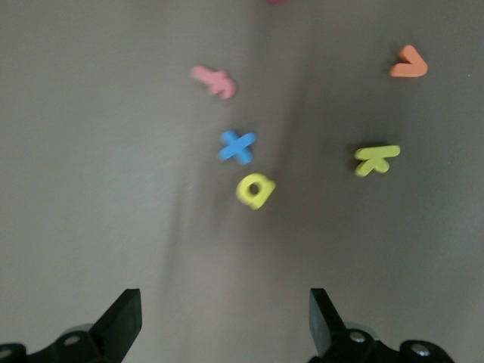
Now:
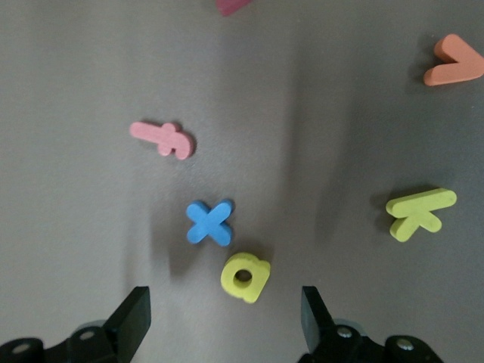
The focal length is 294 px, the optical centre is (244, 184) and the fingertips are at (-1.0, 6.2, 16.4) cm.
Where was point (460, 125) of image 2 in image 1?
[408, 105]
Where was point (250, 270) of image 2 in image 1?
[260, 185]
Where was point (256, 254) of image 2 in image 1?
[265, 174]
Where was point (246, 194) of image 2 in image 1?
[266, 130]
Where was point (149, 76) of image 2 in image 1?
[212, 37]
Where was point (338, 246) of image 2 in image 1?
[321, 176]
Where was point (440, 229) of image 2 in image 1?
[387, 170]
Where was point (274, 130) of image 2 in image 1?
[288, 89]
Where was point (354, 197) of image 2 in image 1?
[336, 143]
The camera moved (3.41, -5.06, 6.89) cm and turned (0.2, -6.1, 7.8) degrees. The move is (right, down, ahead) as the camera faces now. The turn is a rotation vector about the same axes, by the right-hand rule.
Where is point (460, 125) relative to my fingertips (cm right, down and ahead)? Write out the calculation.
In image 1: (408, 105)
Lens distortion: small
With the camera's turn undone = (408, 105) rotated by (-0.2, 6.1, -7.8) degrees = (438, 76)
Parallax in y = 76 − 125 = -49 px
Pixels from centre = 76 − 184 = -108 px
Depth = (focal length × move down − pixels from centre × move ahead) / parallax = (294 × (-5.06) − (-108) × 6.89) / (-49) = (-1487.64 − (-744.12)) / (-49) = -743.52 / (-49) = 15.2 cm
Right of the camera = (x − centre x) × depth / focal length = (460 − 244) × 15.2 / 294 = 11.2 cm
Down from the camera = (y − centre y) × depth / focal length = (125 − 184) × 15.2 / 294 = -3.1 cm
From the fingertips = (right, down, depth) − fingertips = (11.2, -3.1, 15.2) − (-1.0, 6.2, 16.4) = (12.2, -9.3, -1.2) cm
Is that point where the fingertips would close? no
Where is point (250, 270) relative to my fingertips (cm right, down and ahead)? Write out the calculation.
In image 1: (260, 185)
Lens distortion: small
With the camera's turn undone = (260, 185) rotated by (-0.2, 6.1, -7.8) degrees = (292, 182)
Parallax in y = 182 − 270 = -88 px
Pixels from centre = 182 − 184 = -2 px
Depth = (focal length × move down − pixels from centre × move ahead) / parallax = (294 × (-5.06) − (-2) × 6.89) / (-88) = (-1487.64 − (-13.78)) / (-88) = -1473.86 / (-88) = 16.7 cm
Right of the camera = (x − centre x) × depth / focal length = (250 − 244) × 16.7 / 294 = 0.3 cm
Down from the camera = (y − centre y) × depth / focal length = (270 − 184) × 16.7 / 294 = 4.9 cm
From the fingertips = (right, down, depth) − fingertips = (0.3, 4.9, 16.7) − (-1.0, 6.2, 16.4) = (1.3, -1.3, 0.3) cm
Is that point where the fingertips would close? maybe
